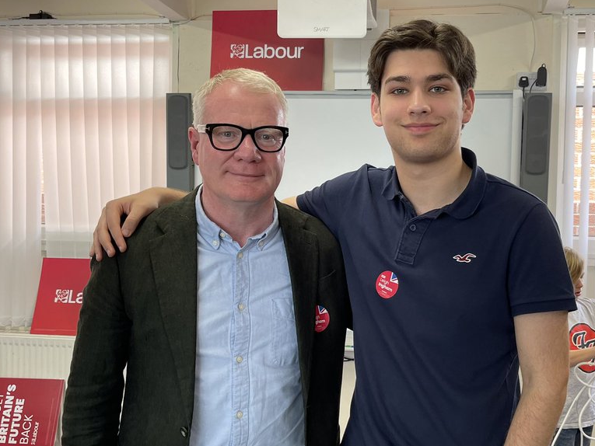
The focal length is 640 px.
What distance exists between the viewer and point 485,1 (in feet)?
11.9

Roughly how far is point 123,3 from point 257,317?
10.8ft

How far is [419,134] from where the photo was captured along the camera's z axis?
4.34 feet

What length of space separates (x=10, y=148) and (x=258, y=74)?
127 inches

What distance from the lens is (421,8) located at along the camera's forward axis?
12.1 feet

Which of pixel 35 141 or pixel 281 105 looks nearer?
pixel 281 105

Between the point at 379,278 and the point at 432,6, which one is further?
the point at 432,6

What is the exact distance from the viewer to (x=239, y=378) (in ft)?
4.54

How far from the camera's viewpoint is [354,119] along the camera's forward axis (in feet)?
11.8

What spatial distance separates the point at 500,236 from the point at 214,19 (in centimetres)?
309

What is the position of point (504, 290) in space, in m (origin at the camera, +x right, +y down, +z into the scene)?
(0.43, 0.14, 1.28)

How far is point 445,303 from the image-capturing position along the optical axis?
1.30m

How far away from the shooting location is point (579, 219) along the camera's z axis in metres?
3.48

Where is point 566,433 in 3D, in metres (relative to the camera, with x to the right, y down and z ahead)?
(1.14, 0.89, 2.59)

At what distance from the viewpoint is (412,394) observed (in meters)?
1.32

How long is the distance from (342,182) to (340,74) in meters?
2.23

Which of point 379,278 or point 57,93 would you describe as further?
point 57,93

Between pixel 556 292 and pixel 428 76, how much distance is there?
517 mm

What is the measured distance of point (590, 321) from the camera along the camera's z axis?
8.86ft

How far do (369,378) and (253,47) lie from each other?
114 inches

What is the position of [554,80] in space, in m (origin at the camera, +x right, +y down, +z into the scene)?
(1.46, -0.81, 3.51)
